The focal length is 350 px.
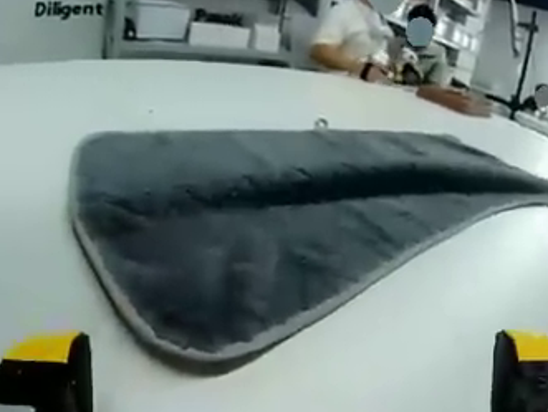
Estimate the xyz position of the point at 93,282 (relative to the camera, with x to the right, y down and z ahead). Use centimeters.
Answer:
(-10.5, 4.6, 18.3)

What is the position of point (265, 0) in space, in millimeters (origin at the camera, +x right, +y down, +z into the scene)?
(-89, -1811, 2733)

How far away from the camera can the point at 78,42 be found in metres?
2.081

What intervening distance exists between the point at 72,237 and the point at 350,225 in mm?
211

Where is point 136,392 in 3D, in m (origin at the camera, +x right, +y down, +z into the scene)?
(-0.061, 0.083, 0.130)

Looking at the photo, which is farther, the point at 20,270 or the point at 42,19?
the point at 42,19

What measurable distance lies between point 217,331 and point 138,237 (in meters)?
0.088

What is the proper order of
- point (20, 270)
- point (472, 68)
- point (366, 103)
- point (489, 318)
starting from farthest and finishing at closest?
point (472, 68)
point (366, 103)
point (489, 318)
point (20, 270)

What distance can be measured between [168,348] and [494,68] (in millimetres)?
6383

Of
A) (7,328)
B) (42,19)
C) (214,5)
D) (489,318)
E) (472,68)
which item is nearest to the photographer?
(7,328)

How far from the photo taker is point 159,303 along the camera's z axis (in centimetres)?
17.1

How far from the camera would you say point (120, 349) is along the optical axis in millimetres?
148

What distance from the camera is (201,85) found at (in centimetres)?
71.8

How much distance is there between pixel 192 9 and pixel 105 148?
2.639 meters

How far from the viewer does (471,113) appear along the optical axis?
1.215 m

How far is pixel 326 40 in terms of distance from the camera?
4.956 ft

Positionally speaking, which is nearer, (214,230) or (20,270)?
(20,270)

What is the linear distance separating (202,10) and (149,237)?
111.05 inches

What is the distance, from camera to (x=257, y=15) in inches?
107.35

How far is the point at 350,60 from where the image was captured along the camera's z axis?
1493 millimetres

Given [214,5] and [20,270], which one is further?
[214,5]

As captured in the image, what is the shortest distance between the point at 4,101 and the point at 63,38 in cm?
215.5

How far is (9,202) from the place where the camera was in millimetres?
225
